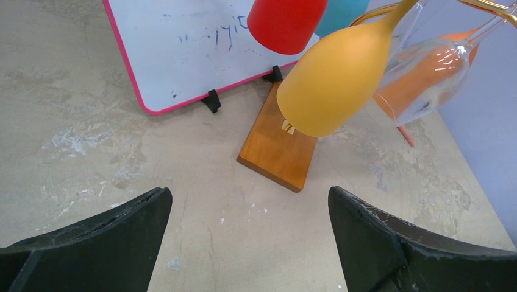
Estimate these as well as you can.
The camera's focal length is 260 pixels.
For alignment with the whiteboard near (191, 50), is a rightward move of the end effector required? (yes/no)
no
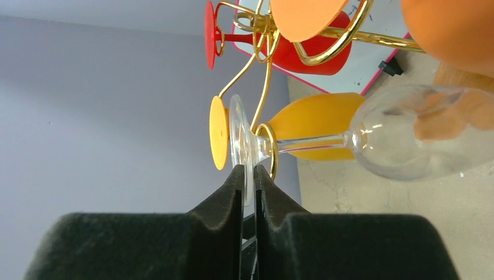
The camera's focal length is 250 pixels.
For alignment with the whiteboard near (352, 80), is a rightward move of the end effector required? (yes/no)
yes
